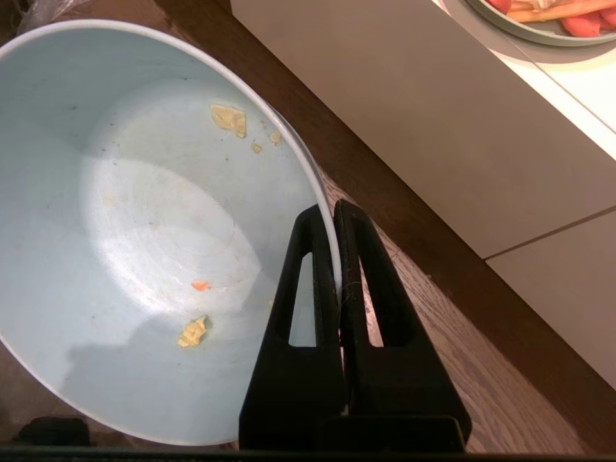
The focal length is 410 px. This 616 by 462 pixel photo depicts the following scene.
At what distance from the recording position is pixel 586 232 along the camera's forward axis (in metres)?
0.421

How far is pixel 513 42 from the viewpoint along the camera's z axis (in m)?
0.359

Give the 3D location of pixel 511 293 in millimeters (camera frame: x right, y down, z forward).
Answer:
(349, 108, 724)

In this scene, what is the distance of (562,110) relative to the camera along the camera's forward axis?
0.349m

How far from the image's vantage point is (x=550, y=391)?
68.7cm

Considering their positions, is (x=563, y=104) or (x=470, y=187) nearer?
(x=563, y=104)

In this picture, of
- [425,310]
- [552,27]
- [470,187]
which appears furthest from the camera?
[425,310]

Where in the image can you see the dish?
(129, 219)

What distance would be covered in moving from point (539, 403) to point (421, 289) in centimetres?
26.0

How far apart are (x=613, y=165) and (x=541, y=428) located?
0.511m

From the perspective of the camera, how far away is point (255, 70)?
819 mm

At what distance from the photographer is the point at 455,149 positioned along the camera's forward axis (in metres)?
0.493

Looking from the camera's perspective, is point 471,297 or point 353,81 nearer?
point 353,81

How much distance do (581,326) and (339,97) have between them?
0.454 m

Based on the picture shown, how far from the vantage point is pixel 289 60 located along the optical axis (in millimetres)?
682

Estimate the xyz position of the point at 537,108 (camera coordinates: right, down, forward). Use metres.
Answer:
(0.198, -0.106, 0.364)

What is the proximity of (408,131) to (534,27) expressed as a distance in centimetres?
21.3

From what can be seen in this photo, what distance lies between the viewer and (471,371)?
2.262 ft
